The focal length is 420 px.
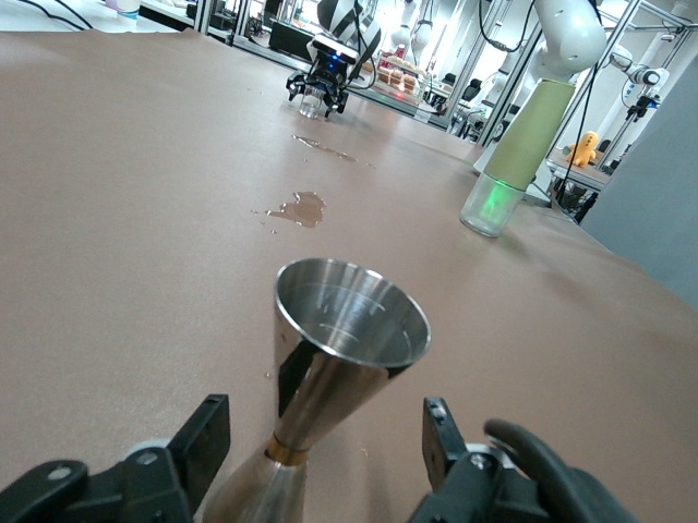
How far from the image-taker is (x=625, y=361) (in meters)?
0.449

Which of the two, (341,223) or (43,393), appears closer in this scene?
(43,393)

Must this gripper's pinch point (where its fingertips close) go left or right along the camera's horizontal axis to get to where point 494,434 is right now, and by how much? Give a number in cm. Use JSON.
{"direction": "right", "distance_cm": 5.2}

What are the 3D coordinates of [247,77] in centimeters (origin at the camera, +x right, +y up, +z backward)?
(-27.9, 49.9, -111.5)

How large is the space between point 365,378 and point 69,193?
0.338 m

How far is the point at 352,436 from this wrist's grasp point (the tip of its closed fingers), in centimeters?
7.9

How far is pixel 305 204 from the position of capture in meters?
0.501

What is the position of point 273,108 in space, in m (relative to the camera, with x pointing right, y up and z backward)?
(-0.169, 0.336, -0.897)

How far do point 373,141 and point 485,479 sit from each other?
947mm

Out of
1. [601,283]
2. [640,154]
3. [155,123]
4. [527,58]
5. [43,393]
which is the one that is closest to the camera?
[43,393]

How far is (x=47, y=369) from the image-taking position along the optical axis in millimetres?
203

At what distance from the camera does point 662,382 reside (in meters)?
0.434

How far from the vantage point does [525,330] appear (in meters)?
0.424

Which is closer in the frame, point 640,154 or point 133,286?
point 133,286

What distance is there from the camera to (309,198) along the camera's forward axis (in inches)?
20.55

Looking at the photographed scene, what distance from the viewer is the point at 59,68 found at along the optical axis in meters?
0.608

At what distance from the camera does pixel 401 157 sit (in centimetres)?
94.4

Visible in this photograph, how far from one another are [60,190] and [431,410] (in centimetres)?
34.6

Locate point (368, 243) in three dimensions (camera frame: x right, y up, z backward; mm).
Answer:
(17, 25, -469)

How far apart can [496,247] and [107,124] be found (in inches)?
21.21

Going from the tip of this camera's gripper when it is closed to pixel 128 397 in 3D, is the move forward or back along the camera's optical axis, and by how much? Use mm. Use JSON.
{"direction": "forward", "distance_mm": 41}

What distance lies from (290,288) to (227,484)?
0.101 metres

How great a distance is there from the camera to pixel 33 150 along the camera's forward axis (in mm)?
376

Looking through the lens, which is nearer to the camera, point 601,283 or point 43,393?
point 43,393

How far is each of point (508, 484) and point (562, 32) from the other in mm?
1037

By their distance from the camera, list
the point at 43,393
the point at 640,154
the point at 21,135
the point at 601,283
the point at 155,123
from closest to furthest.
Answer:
the point at 43,393, the point at 21,135, the point at 155,123, the point at 601,283, the point at 640,154

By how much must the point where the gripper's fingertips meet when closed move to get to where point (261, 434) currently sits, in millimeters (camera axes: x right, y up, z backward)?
(-36, -24, -51)
